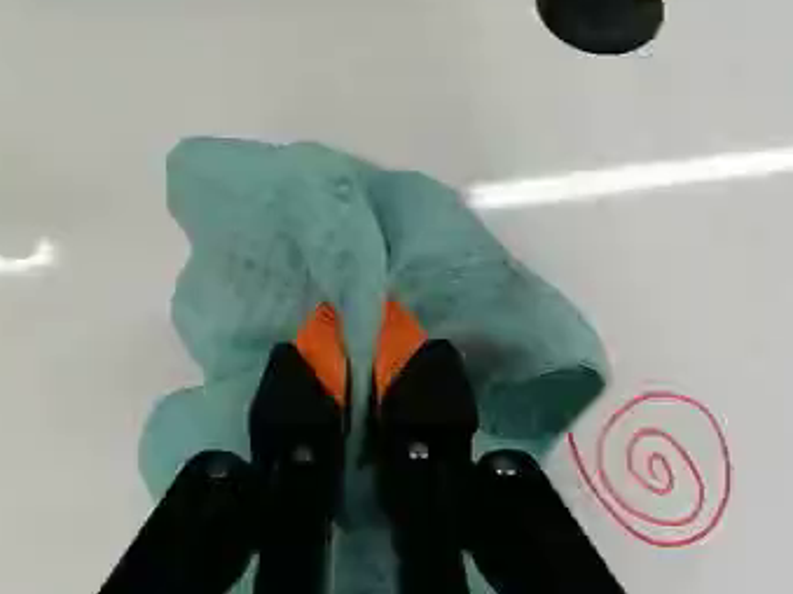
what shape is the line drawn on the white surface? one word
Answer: Spiral
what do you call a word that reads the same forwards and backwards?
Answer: It's called a palindrome.
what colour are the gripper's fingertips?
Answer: Orange
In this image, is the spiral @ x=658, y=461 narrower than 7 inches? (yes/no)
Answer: yes
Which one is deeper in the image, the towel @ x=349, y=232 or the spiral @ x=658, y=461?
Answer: the spiral
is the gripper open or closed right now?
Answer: It's closed, pinching the cloth between its fingertips.
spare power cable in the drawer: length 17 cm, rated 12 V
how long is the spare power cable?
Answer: 17 cm
